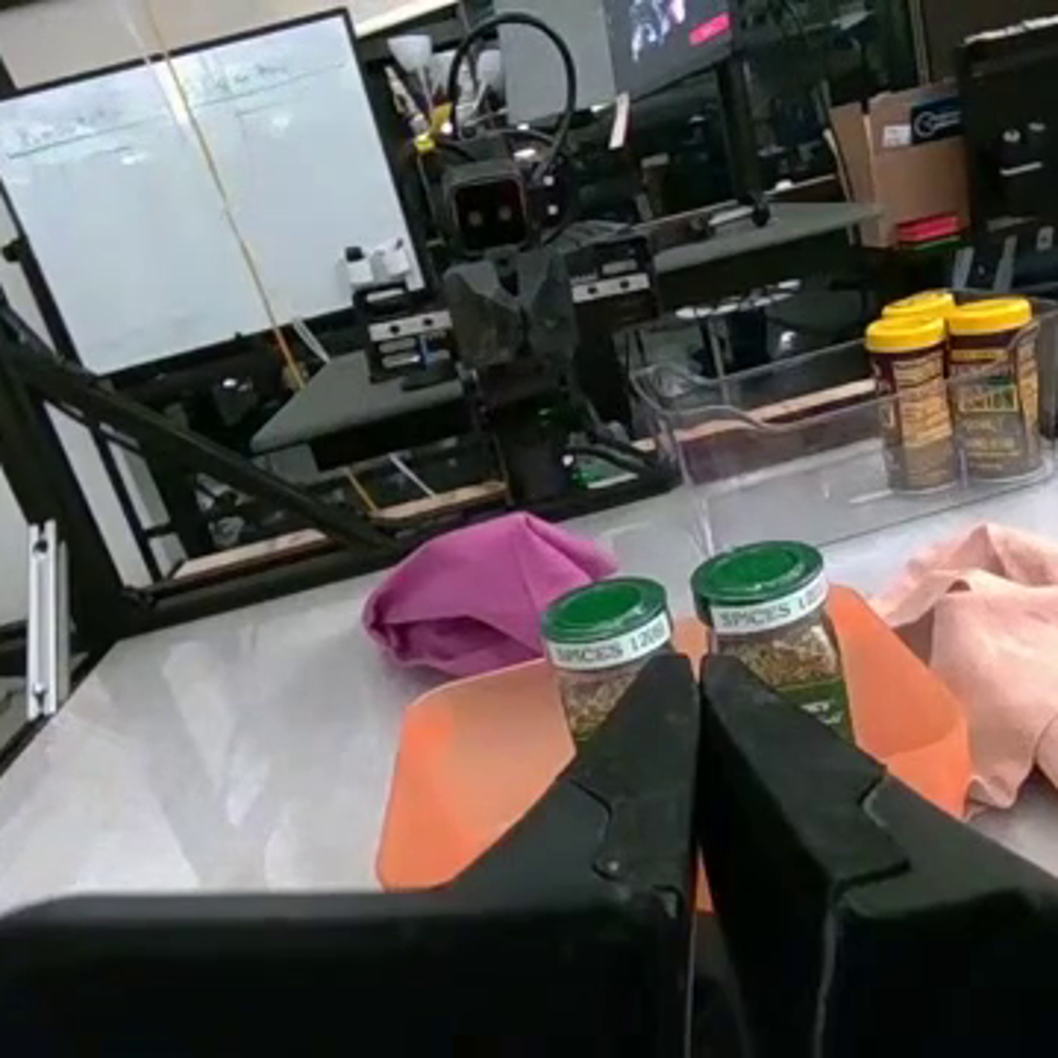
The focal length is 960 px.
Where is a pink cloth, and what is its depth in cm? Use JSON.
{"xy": [454, 612], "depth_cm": 51.3}
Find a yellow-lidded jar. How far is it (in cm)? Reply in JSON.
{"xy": [909, 336], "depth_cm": 59.5}
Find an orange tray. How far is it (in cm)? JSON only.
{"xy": [486, 747], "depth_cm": 38.2}
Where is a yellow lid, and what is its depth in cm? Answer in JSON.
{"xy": [1000, 312], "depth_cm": 58.4}
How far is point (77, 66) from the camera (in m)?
2.837
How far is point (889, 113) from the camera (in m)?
2.421
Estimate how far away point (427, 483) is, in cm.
100.2
